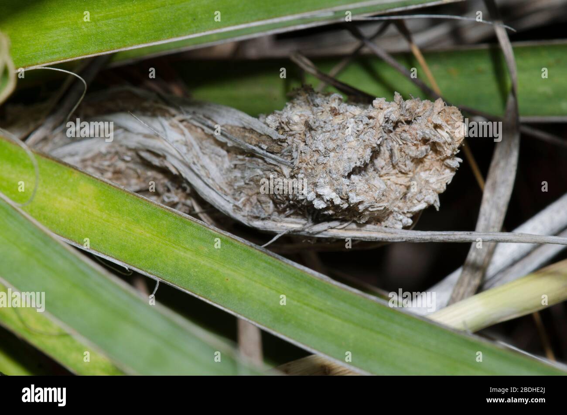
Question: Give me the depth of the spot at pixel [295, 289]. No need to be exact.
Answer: 10 centimeters

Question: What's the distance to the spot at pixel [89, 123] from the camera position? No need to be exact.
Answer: 13 centimeters

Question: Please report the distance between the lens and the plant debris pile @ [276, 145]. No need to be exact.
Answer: 11 centimeters

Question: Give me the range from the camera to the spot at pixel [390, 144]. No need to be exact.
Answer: 11 centimeters

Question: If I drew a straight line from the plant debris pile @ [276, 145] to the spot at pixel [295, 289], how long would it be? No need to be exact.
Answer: 3 centimeters

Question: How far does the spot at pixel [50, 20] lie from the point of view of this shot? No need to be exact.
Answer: 11 centimeters

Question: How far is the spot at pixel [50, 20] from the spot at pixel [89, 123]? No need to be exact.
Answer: 3 centimeters

